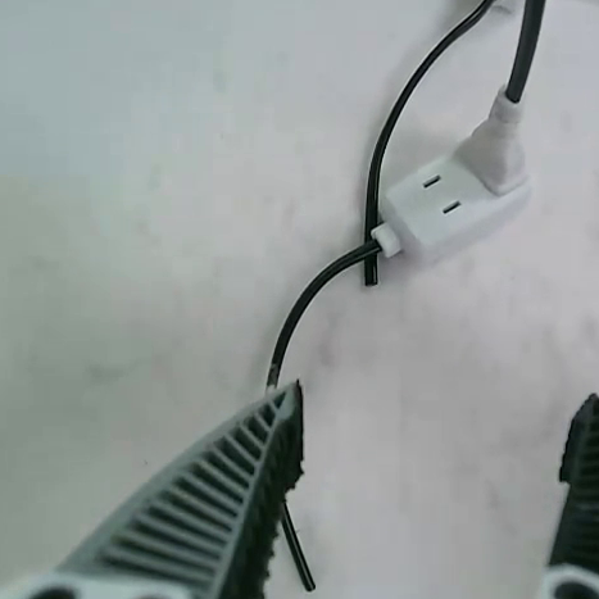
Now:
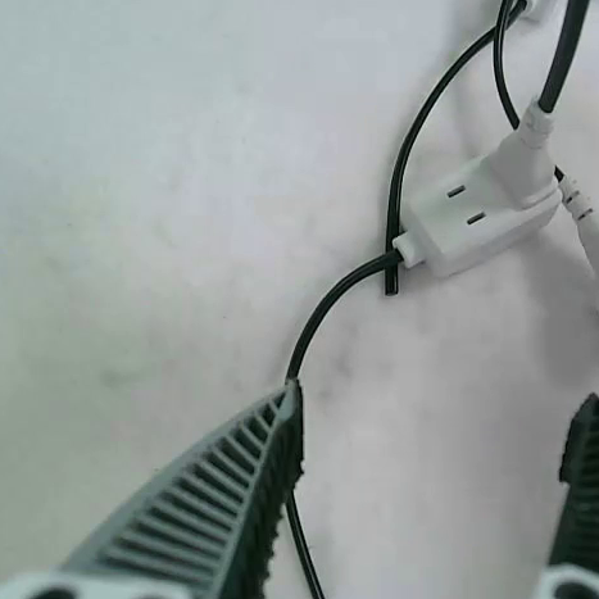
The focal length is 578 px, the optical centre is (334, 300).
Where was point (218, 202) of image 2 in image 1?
[199, 198]
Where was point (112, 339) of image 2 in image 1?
[96, 337]
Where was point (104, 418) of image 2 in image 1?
[91, 415]
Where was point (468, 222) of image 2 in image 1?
[444, 211]
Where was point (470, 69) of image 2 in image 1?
[444, 61]
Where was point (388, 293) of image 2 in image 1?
[367, 283]
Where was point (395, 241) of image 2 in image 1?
[374, 232]
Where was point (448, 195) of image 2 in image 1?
[424, 185]
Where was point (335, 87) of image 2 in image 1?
[312, 81]
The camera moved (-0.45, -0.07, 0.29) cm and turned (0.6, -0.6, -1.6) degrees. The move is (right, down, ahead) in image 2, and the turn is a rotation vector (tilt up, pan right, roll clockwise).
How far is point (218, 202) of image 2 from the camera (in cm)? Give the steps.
Match in image 1: (199, 198)
Lens distortion: small
With the camera's turn undone = (199, 198) rotated by (-0.6, 0.6, 1.6) degrees = (208, 201)
Parallax in x = 208 - 218 = -10 px
Pixels from centre = 208 - 334 = -126 px
Depth = (focal length · move right - pixels from centre · move ahead) / parallax = (578 · (-0.45) - (-126) · 0.29) / (-10) = (-260.1 - (-36.54)) / (-10) = -223.56 / (-10) = 22.4 cm
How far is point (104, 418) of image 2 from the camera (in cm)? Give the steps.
Match in image 1: (91, 415)
Lens distortion: small
With the camera's turn undone = (91, 415) rotated by (-0.6, 0.6, 1.6) degrees = (94, 414)
Parallax in x = 94 - 104 = -10 px
Pixels from centre = 94 - 334 = -240 px
Depth = (focal length · move right - pixels from centre · move ahead) / parallax = (578 · (-0.45) - (-240) · 0.29) / (-10) = (-260.1 - (-69.6)) / (-10) = -190.5 / (-10) = 19.1 cm
